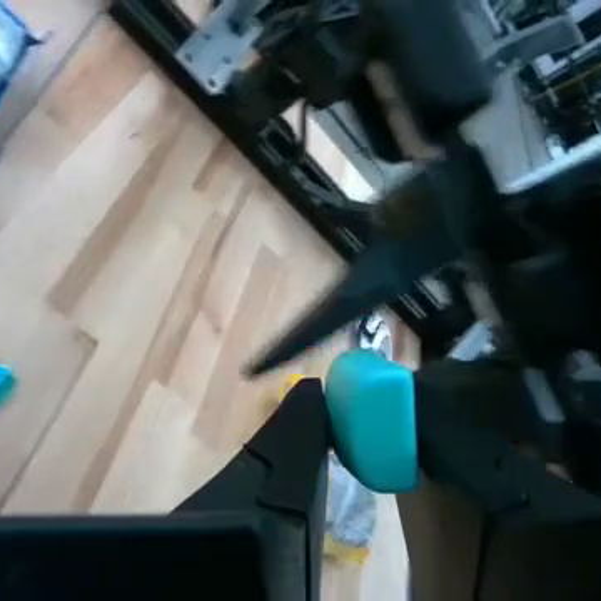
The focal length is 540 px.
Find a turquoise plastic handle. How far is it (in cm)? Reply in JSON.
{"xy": [369, 383], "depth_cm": 8.1}
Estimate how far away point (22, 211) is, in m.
0.346
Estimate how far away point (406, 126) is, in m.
0.169
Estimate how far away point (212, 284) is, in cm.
45.4
